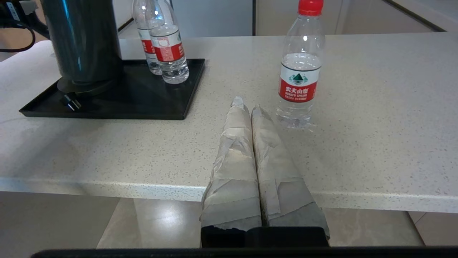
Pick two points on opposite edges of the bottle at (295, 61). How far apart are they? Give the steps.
Physical size ≈ 5.9 cm
Opposite edges: (281, 60), (321, 65)
Size in the image = √((321 - 281)² + (65 - 60)²) = 40 px
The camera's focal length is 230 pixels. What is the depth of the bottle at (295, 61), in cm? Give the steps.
Distance = focal length · physical size / size in the image = 230 · 5.9 / 40 = 33.9 cm
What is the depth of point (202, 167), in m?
0.36
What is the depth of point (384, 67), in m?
0.56
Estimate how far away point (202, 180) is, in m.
0.34
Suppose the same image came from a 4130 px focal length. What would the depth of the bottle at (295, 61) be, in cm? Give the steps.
Distance = focal length · physical size / size in the image = 4130 · 5.9 / 40 = 609.2 cm
